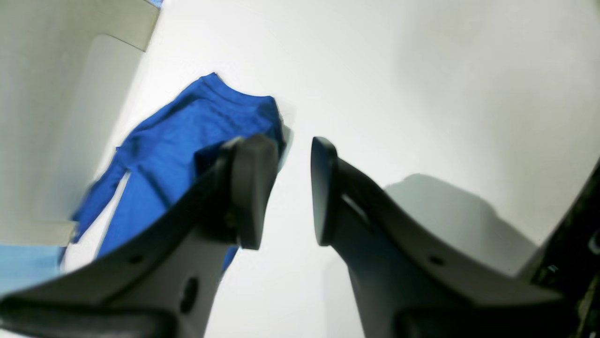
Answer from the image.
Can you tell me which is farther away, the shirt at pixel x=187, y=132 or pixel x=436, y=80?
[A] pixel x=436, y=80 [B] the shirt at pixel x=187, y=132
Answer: B
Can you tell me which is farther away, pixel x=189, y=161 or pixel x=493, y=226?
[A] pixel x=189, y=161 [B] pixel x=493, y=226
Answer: A
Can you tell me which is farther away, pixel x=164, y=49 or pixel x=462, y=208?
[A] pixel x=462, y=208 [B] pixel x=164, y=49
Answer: B
